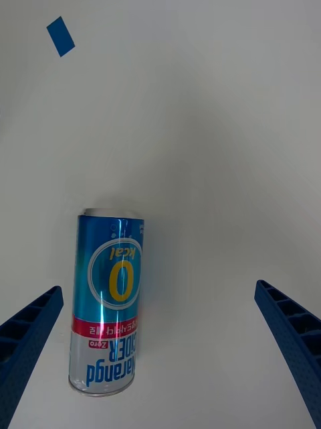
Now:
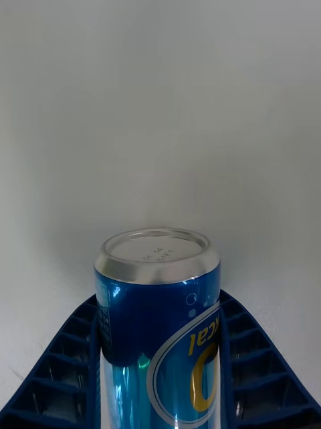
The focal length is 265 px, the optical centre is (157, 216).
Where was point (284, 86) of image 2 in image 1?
[179, 133]
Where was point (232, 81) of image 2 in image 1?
[154, 134]
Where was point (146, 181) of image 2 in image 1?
[115, 190]
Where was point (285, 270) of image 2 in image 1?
[198, 234]
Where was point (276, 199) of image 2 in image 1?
[185, 191]
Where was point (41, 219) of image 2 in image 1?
[60, 218]
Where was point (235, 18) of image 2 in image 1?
[152, 106]
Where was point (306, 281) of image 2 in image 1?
[212, 240]
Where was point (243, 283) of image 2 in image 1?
[174, 246]
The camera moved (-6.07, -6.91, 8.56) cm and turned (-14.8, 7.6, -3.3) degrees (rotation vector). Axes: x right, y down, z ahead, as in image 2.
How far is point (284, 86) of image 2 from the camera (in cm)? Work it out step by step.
In image 1: (179, 133)
Lens distortion: small
Corrected for the turn = (179, 133) rotated by (14.8, -7.6, 3.3) degrees = (152, 50)
Disparity in x = 152 - 284 = -132 px
Pixels from centre = 152 - 157 = -5 px
Depth = (focal length · move right - pixels from centre · move ahead) / disparity = (265 · (-6.07) - (-5) · 8.56) / (-132) = (-1608.55 - (-42.8)) / (-132) = -1565.75 / (-132) = 11.9 cm
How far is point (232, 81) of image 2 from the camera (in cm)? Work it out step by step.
In image 1: (154, 134)
Lens distortion: small
Corrected for the turn = (154, 134) rotated by (14.8, -7.6, 3.3) degrees = (123, 48)
Disparity in x = 123 - 232 = -109 px
Pixels from centre = 123 - 157 = -34 px
Depth = (focal length · move right - pixels from centre · move ahead) / disparity = (265 · (-6.07) - (-34) · 8.56) / (-109) = (-1608.55 - (-291.04)) / (-109) = -1317.51 / (-109) = 12.1 cm
